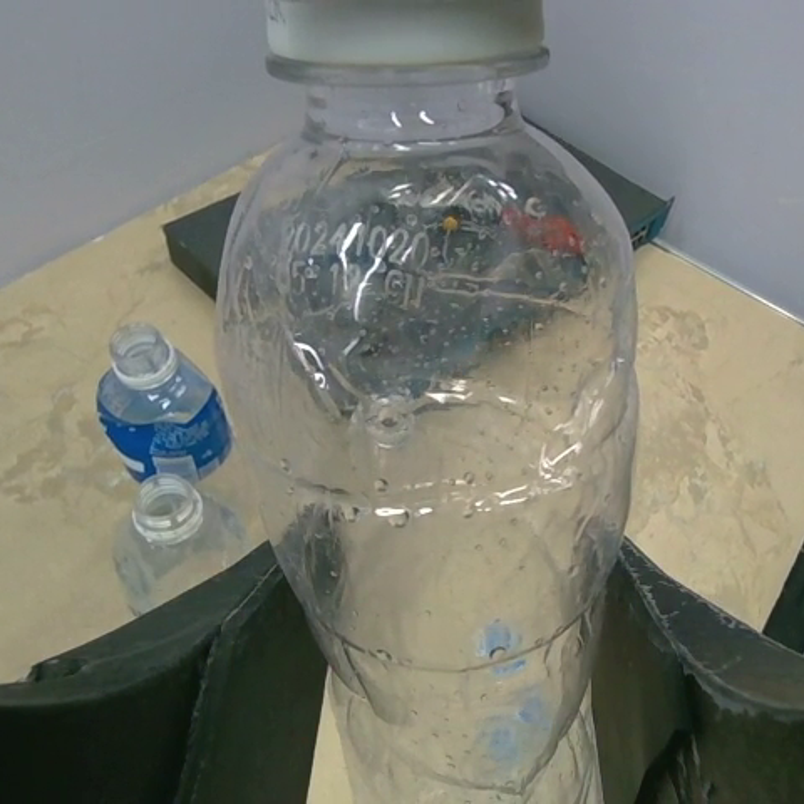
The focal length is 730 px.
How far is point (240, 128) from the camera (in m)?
0.787
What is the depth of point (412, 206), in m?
0.083
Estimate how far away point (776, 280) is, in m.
0.830
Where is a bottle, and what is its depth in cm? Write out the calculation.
Position in the image: (180, 540)
Edge pixels: (115, 562), (222, 504)
Size in pixels = √((222 - 115)² + (562 - 504)²) = 122 px
True size ≈ 5.7 cm
Depth = focal length · true size / size in pixels = 730 · 5.7 / 122 = 34.1 cm
